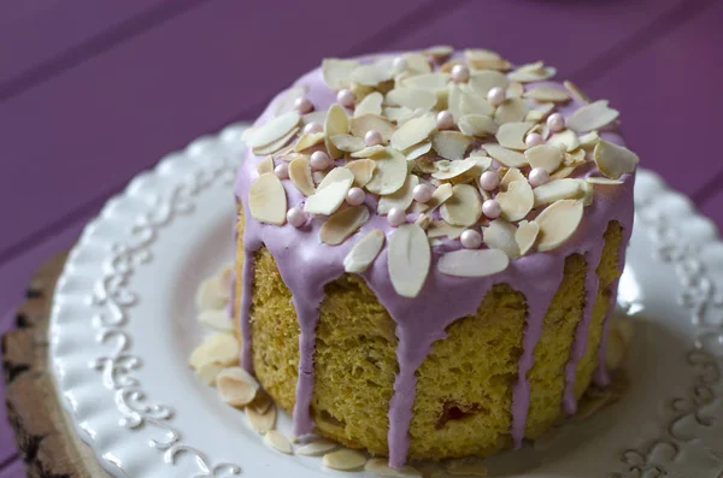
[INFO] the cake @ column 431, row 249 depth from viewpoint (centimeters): 40.0
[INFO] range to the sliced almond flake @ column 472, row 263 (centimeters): 39.7
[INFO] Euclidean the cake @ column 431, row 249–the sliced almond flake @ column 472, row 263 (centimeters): 1.1
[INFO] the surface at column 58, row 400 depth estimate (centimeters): 46.1
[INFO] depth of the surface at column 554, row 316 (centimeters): 41.7
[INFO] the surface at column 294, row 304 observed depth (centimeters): 41.7
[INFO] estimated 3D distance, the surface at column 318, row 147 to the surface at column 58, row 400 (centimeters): 11.3
